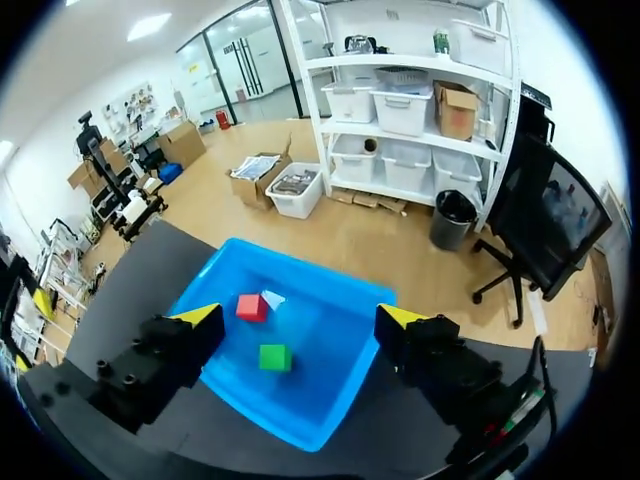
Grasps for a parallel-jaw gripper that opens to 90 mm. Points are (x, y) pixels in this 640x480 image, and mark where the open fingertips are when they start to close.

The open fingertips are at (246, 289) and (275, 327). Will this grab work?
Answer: Yes

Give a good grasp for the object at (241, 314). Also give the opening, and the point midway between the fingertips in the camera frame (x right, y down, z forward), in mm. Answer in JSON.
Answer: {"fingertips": [[235, 313], [276, 307]], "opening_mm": 61, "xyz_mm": [-71, 105, 266]}

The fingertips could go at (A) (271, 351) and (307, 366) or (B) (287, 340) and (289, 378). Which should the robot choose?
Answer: B

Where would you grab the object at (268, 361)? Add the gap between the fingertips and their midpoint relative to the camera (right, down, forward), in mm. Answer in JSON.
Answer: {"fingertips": [[257, 358], [299, 359]], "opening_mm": 52, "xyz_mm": [-35, 150, 218]}

